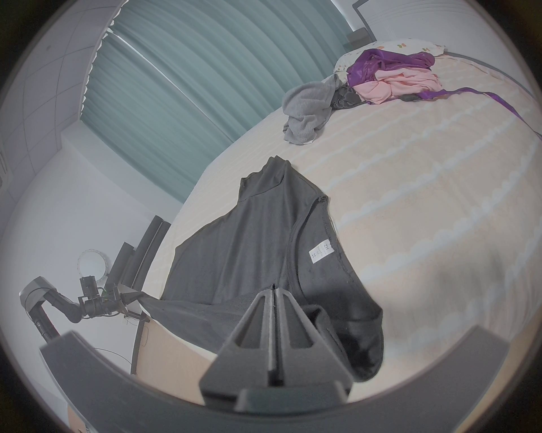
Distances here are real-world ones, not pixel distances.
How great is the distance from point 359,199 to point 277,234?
0.449 feet

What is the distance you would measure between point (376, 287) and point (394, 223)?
75mm

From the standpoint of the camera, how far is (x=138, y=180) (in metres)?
1.867

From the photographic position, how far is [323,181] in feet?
0.808

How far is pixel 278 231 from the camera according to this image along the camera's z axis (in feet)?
0.792

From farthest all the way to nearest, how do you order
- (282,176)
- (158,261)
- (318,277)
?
(158,261), (282,176), (318,277)

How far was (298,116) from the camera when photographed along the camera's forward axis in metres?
0.333

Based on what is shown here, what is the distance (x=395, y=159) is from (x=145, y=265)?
257.5 centimetres

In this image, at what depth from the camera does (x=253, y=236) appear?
275 millimetres

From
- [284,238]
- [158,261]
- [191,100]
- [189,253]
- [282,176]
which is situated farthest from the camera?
[191,100]

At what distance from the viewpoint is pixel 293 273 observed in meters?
0.179

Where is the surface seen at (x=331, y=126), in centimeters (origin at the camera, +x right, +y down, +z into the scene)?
(16.4, -24.3, 33.9)

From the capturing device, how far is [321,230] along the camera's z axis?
0.196m

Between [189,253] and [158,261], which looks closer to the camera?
[189,253]

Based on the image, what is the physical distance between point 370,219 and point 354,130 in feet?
0.765

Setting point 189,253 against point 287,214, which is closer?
point 287,214

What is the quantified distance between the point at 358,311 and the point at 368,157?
228 mm

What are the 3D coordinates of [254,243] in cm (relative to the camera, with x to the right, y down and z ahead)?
(-3.0, 5.0, 26.3)

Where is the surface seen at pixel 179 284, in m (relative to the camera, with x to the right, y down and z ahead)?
(-0.275, 0.206, 0.372)

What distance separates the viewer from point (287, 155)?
1.274 ft

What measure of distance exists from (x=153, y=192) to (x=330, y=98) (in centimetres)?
276.1

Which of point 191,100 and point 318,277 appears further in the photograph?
point 191,100

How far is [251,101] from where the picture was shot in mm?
1240
